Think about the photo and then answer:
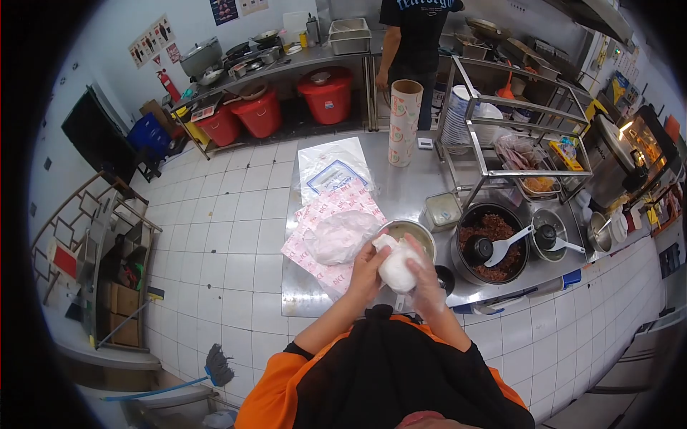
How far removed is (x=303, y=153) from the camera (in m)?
0.82

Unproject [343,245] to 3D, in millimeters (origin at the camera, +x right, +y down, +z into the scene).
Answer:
(-65, 97, 652)

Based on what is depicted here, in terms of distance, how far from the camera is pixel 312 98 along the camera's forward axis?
5.604 ft

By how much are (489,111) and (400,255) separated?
0.64 m

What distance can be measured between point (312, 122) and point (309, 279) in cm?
177.2

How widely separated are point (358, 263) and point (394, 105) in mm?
433

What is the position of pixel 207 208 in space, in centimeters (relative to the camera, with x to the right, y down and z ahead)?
(-161.6, -4.4, 182.7)

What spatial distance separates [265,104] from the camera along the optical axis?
5.518 ft

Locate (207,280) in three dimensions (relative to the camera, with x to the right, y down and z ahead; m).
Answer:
(-1.356, 0.579, 1.475)

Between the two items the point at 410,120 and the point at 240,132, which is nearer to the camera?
the point at 410,120

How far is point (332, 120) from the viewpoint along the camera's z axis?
194.5 centimetres

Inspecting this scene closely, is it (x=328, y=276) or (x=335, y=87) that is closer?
(x=328, y=276)

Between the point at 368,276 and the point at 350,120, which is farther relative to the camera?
the point at 350,120

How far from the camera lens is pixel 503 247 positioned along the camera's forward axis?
0.55 m

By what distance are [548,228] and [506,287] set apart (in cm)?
27.4

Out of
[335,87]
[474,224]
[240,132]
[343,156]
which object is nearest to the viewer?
[474,224]

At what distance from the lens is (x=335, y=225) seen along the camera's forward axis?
2.202ft

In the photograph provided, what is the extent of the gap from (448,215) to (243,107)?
198.7cm

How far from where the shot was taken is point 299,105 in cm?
183.6

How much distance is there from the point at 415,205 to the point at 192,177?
2.56m

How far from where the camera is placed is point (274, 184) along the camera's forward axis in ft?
6.06

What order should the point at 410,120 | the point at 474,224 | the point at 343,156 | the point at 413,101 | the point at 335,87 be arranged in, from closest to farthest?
the point at 413,101 < the point at 410,120 < the point at 474,224 < the point at 343,156 < the point at 335,87

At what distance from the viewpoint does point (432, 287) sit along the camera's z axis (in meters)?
0.36
